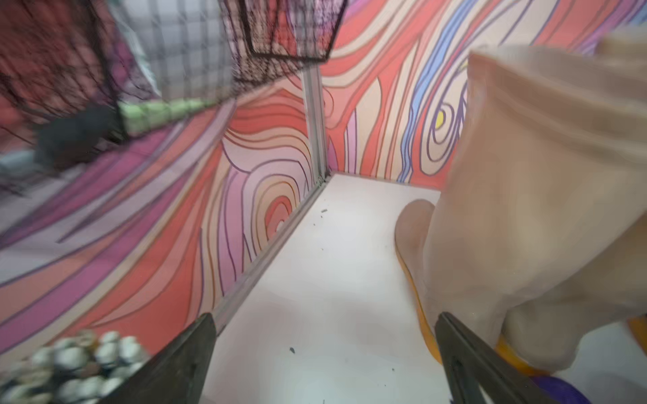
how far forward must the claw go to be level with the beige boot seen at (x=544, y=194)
3.0 cm

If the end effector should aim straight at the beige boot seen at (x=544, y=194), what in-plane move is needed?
right: 10.0 cm / up: 4.3 cm

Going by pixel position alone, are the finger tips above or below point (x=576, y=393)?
above

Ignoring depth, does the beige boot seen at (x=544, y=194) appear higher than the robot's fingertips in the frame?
yes

